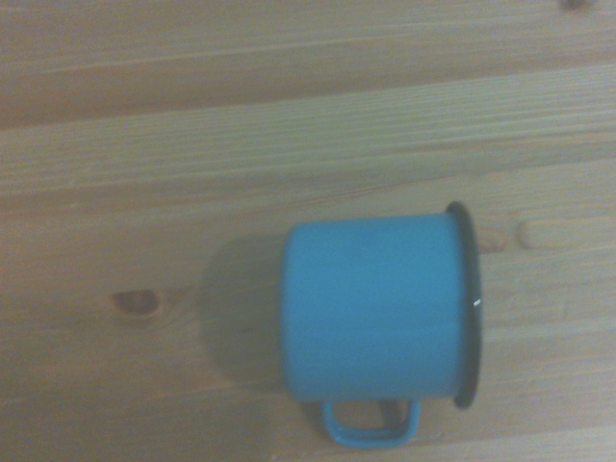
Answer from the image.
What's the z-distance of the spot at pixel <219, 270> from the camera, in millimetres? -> 311 mm
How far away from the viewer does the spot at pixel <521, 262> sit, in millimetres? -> 302 mm
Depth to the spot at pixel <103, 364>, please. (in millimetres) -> 298 mm
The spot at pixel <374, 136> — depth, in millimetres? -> 326 mm
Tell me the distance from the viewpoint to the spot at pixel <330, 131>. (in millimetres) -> 329 mm
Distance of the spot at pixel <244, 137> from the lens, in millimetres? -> 333 mm
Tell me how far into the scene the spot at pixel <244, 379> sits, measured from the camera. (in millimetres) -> 293 mm
